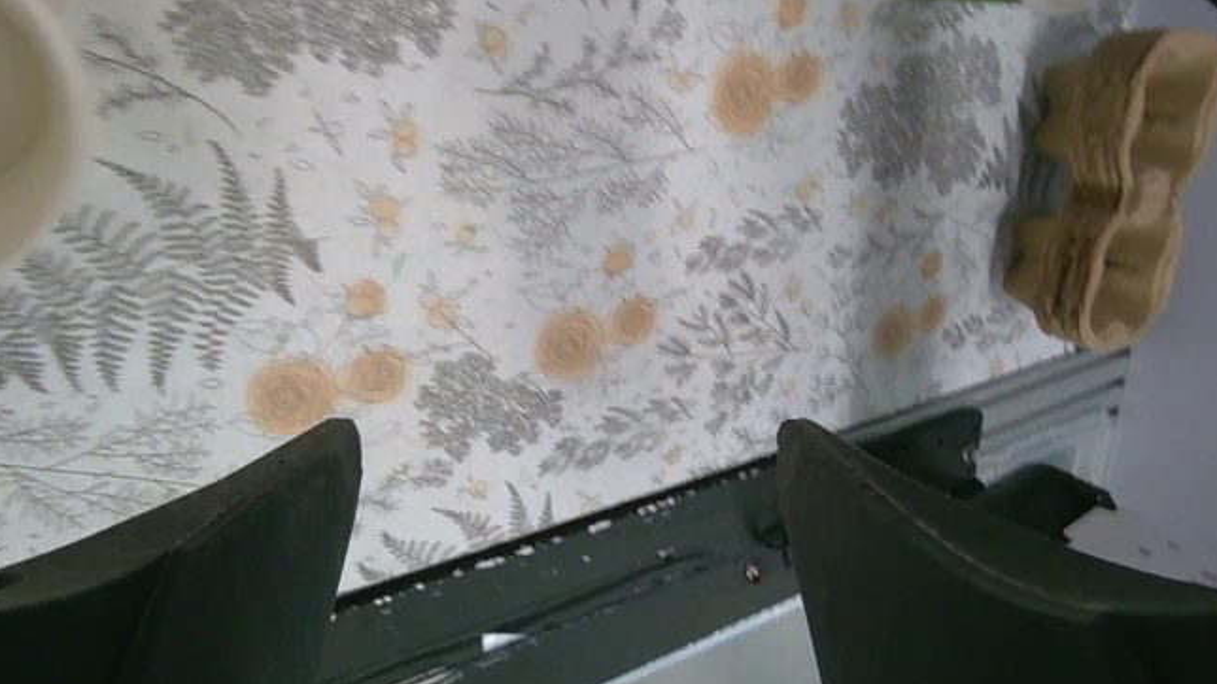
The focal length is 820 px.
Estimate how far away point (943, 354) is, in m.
0.613
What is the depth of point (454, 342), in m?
0.415
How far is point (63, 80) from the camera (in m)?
0.198
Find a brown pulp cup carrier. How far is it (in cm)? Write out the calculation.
Location: (1129, 125)
Opposite edges: (1077, 342), (1148, 31)
Size in pixels = sqrt((1148 - 1077)**2 + (342 - 31)**2) = 319 px
Actual size ~ 20.6 cm
Depth = focal length * actual size / size in pixels = 820 * 20.6 / 319 = 53.0 cm
